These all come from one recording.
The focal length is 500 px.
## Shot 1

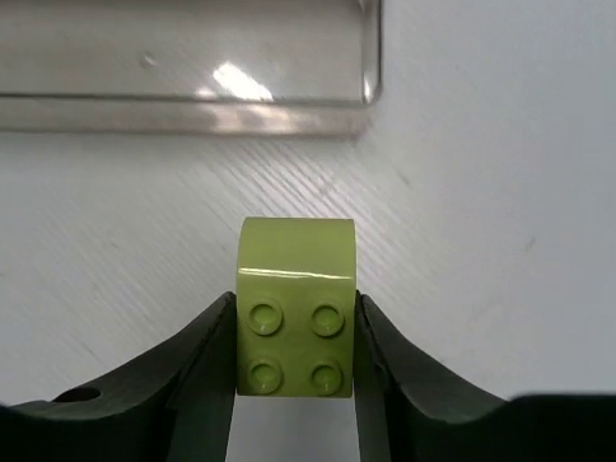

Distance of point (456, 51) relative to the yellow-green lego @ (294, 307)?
That's roughly 194 millimetres.
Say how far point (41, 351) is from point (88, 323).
I get 28 millimetres.
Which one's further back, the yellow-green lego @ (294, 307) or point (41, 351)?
I think point (41, 351).
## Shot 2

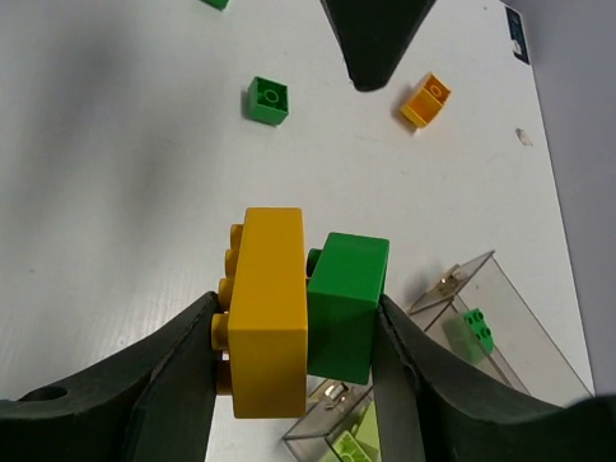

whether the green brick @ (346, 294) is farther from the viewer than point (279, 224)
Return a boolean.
False
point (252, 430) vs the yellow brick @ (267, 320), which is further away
My answer is point (252, 430).
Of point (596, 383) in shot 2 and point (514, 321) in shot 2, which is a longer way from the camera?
Point (596, 383) in shot 2 is farther.
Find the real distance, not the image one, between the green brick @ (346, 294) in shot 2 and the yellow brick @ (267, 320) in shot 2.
I'd say 23 millimetres.
